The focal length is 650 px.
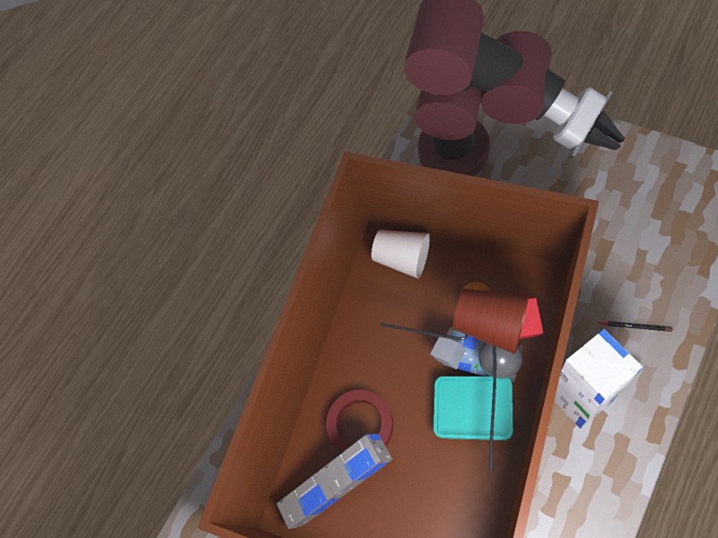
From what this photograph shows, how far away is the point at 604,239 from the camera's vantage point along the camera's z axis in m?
1.151

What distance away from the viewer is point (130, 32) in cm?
266.9

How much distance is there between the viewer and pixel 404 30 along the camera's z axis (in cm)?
243.3

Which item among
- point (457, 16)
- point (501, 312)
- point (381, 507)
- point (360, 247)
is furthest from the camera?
point (360, 247)

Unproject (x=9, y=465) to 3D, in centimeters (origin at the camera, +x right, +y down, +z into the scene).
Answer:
(-107.8, 60.8, 199.6)

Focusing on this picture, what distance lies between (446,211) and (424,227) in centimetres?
9.2

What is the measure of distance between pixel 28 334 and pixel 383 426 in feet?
5.264

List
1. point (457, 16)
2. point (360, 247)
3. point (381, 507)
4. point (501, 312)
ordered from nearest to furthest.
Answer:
point (501, 312) < point (457, 16) < point (381, 507) < point (360, 247)

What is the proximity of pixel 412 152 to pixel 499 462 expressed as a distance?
0.610 meters

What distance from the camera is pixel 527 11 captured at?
2.374m

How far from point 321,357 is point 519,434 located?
35.8 centimetres

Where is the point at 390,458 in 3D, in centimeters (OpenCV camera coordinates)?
(4.8, 28.7, 97.8)

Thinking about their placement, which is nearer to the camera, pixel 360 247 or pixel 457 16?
pixel 457 16

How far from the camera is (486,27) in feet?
7.793

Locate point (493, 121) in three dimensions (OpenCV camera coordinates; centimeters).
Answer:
(26.7, -29.4, 128.8)

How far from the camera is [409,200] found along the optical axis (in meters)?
1.109

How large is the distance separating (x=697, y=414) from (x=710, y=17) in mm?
1388

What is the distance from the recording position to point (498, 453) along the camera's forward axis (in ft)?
3.390

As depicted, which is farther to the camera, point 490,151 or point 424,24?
point 490,151

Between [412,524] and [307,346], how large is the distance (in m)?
0.324

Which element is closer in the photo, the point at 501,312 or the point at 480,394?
the point at 501,312

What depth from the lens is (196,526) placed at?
106.8 cm

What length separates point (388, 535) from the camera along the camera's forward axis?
1.011 meters
